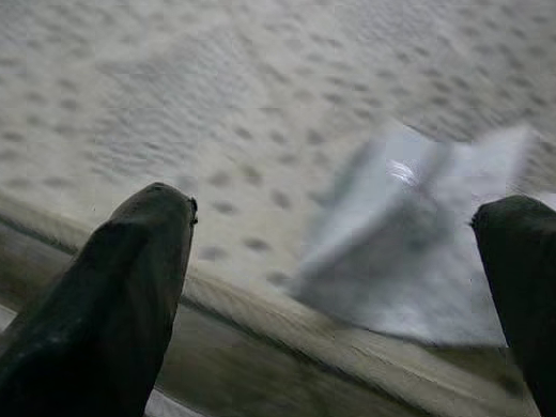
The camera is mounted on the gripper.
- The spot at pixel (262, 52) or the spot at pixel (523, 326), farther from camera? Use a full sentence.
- Of the spot at pixel (262, 52) and the spot at pixel (523, 326), the one farther from the camera is the spot at pixel (262, 52).
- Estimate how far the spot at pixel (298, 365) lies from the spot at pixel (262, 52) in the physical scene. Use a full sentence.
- distance from the spot at pixel (262, 52) to the spot at pixel (298, 365) is roughly 16.3 cm
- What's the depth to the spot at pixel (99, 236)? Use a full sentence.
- Relative to the camera, the spot at pixel (99, 236) sits at a depth of 7.3 cm.
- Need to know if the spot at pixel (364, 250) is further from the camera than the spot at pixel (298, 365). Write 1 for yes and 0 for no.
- 0
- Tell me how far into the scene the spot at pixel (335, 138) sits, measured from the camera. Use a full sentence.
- The distance from the camera to the spot at pixel (335, 138) is 19.6 cm.
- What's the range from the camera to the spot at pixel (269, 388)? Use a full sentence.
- The distance between the lens and the spot at pixel (269, 388) is 15.3 cm.
